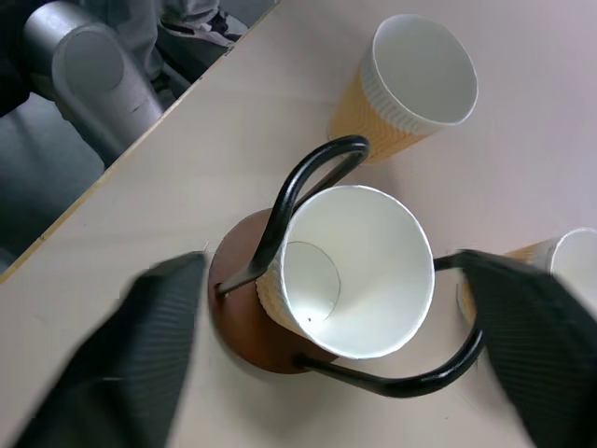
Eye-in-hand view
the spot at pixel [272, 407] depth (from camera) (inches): 8.9
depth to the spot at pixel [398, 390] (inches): 5.6
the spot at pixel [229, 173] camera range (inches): 9.9
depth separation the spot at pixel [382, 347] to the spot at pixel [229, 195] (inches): 3.2
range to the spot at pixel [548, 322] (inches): 2.7
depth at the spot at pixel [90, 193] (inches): 8.7
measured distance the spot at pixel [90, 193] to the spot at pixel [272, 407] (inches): 6.8
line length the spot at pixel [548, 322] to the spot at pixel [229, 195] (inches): 8.0
